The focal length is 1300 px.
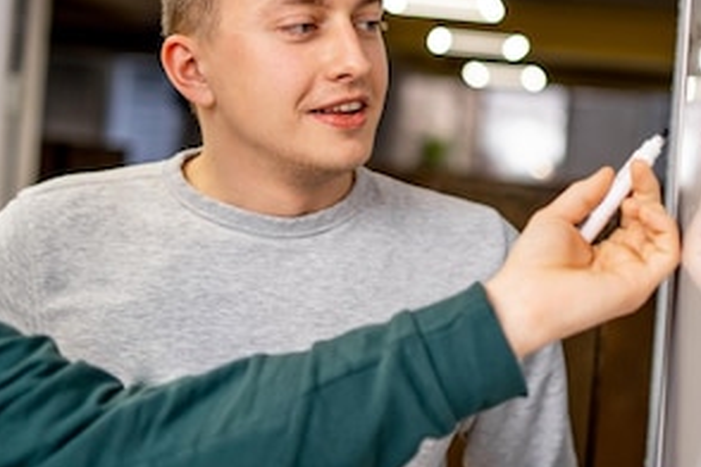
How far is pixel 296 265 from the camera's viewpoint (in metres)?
1.29

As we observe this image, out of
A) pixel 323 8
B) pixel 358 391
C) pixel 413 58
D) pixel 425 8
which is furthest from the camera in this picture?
pixel 413 58

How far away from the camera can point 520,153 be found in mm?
13978

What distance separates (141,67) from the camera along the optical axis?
14.4 metres

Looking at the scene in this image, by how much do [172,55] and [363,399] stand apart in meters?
0.70

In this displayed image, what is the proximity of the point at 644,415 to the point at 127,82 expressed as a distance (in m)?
11.1

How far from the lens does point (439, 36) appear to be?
33.7 ft

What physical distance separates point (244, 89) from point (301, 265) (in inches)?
7.1

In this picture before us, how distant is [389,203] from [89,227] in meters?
0.30

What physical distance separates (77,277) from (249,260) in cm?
17

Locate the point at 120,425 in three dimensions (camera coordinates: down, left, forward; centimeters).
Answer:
(12, 14, 85)

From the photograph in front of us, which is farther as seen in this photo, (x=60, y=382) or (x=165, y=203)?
(x=165, y=203)

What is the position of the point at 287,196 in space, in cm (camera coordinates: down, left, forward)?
(-4, 6, 130)

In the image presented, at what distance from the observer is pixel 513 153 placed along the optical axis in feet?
45.9

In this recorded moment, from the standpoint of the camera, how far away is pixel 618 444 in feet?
14.4

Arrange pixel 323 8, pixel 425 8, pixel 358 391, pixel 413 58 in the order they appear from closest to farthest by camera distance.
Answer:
pixel 358 391 → pixel 323 8 → pixel 425 8 → pixel 413 58

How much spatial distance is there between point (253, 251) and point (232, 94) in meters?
0.16

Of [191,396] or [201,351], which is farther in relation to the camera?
[201,351]

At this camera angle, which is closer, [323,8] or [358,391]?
[358,391]

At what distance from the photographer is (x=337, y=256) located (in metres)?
1.30

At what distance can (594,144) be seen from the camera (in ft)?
43.6

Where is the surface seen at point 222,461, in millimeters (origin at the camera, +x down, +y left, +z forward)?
(137, 76, 811)

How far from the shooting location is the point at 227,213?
132cm
